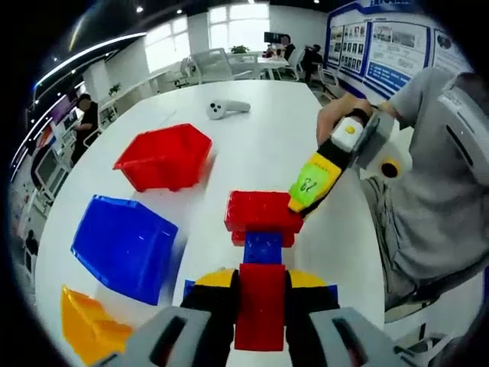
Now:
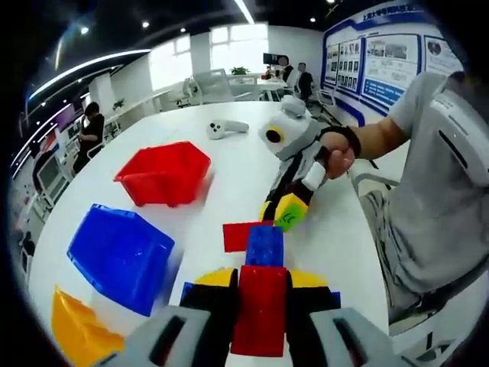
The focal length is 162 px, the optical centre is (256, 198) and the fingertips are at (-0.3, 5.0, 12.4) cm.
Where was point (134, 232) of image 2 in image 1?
[137, 222]
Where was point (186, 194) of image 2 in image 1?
[188, 177]
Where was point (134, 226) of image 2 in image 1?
[136, 216]
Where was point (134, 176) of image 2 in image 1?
[134, 162]
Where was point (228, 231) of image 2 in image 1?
[231, 215]
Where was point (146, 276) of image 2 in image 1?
[151, 265]
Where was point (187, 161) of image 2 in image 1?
[188, 144]
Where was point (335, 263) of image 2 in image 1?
[335, 250]
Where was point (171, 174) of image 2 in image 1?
[172, 158]
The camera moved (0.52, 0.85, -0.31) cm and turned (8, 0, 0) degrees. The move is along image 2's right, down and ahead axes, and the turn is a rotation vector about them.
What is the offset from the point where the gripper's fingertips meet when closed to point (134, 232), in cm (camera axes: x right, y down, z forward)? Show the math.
Same point in image 1: (137, 222)
Lens distortion: too large to triangulate
Estimated depth: about 18.6 cm
Right of the camera: about -18.1 cm
Down from the camera: about 5.1 cm
Offset = (right, down, depth) - fingertips = (-18.1, 5.1, 18.6) - (-0.3, 5.0, 12.4) = (-17.8, 0.1, 6.2) cm
Between the fingers? no
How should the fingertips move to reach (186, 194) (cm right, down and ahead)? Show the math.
Same point in image 1: (188, 177)
Lens distortion: small
Corrected for the turn = (188, 177) rotated by (-8, 0, 0) degrees = (189, 200)
Shift in y = 200 - 194 = 6 px, too small to triangulate
Estimated depth: about 26.1 cm
Right of the camera: about -12.2 cm
Down from the camera: about -0.7 cm
Offset = (right, down, depth) - fingertips = (-12.2, -0.7, 26.1) - (-0.3, 5.0, 12.4) = (-11.9, -5.7, 13.7) cm
Between the fingers? no
